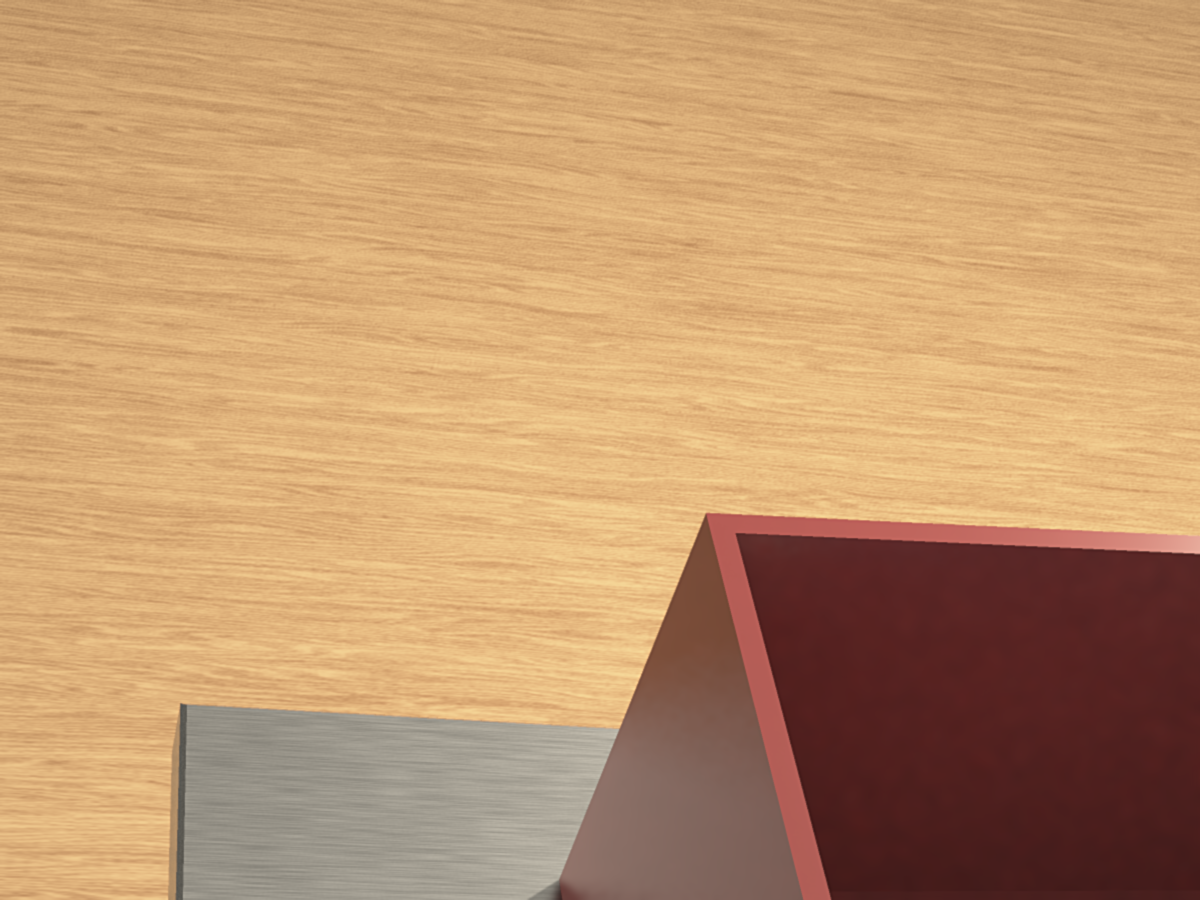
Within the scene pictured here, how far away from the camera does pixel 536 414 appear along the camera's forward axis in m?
2.192

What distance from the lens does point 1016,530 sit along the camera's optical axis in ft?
1.953

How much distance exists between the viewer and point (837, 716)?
2.087ft

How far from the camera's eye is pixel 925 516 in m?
2.223

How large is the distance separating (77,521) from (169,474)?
0.103m

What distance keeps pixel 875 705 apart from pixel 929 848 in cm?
8.4

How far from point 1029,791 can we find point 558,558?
54.84 inches

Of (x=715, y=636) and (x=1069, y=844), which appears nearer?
(x=715, y=636)

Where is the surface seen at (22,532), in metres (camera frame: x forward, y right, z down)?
(1.934, -0.503, 0.072)

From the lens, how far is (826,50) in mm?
2777

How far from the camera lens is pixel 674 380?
7.467 feet

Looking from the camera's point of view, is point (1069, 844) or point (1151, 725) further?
point (1069, 844)

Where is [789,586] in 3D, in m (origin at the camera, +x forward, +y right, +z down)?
(0.589, 0.050, 0.036)

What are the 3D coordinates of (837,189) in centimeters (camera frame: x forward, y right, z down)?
(257.6, 27.6, -30.2)

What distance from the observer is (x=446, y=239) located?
2346 mm

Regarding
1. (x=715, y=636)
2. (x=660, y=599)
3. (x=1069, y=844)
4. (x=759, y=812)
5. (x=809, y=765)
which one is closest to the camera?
(x=759, y=812)

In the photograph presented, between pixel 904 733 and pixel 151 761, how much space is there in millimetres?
1249

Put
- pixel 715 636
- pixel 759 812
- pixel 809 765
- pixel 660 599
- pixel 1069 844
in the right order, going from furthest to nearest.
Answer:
pixel 660 599, pixel 1069 844, pixel 809 765, pixel 715 636, pixel 759 812

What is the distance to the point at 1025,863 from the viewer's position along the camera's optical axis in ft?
2.337

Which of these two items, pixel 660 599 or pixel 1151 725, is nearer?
pixel 1151 725

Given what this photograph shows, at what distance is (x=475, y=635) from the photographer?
1.975 m

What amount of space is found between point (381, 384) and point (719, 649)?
5.364ft

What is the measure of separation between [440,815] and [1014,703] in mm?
182
